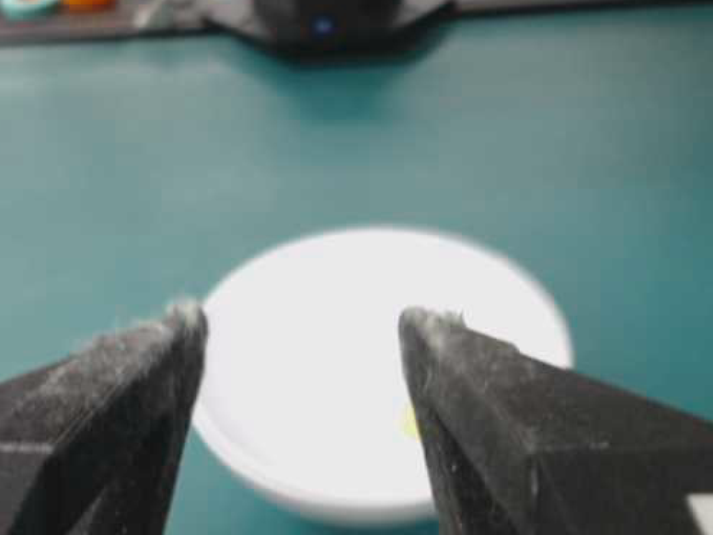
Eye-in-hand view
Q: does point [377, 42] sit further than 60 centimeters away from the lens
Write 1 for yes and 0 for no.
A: 1
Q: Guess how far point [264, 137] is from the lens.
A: Around 64.6 centimeters
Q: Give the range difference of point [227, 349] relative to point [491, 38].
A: Around -33.5 centimeters
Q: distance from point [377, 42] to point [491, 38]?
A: Around 9.0 centimeters
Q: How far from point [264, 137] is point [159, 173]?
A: Around 7.7 centimeters
